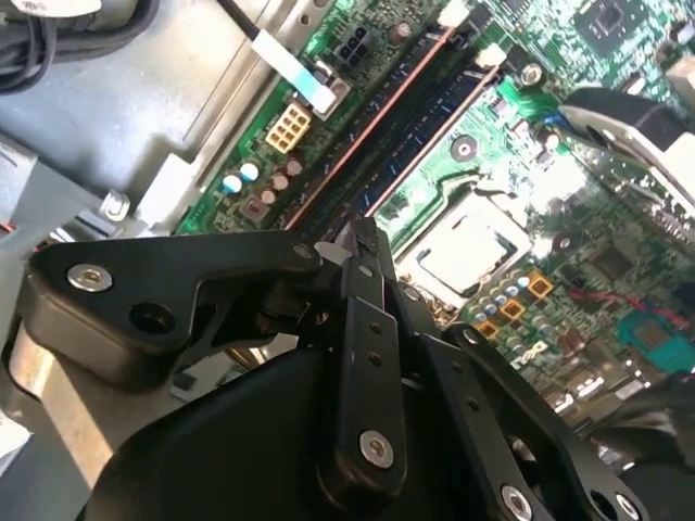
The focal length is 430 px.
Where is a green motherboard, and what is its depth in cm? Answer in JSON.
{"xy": [578, 301], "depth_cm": 23.6}
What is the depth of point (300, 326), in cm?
11.1
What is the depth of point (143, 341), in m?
0.064
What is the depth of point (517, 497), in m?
0.064
